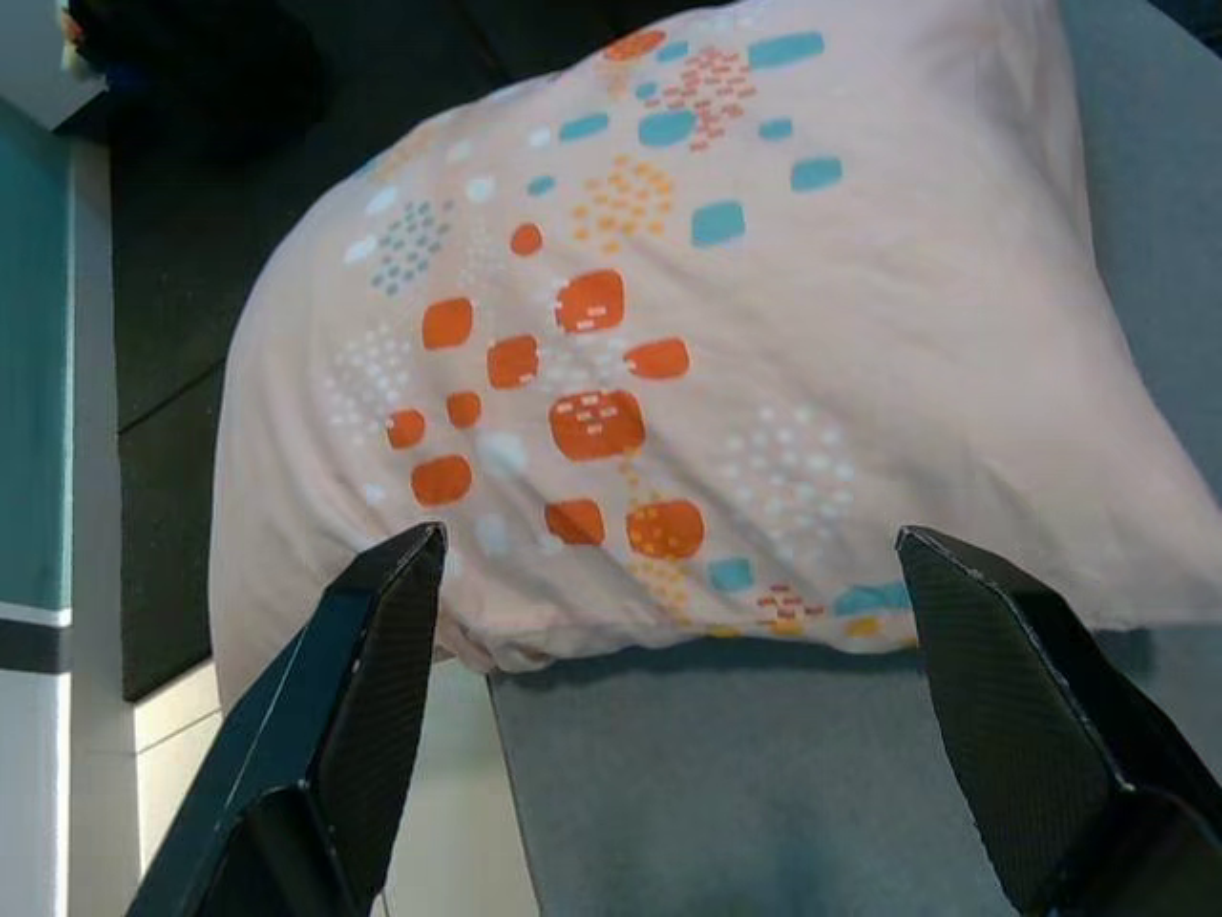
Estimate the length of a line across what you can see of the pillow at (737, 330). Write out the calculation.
Real span ≈ 50.2 cm
Edge pixels: (228, 368), (1108, 304)
Apparent span = √((1108 − 228)² + (368 − 304)²) = 882 px
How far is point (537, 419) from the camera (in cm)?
38.3
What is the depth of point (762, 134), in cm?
38.7
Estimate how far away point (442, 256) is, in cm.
43.1
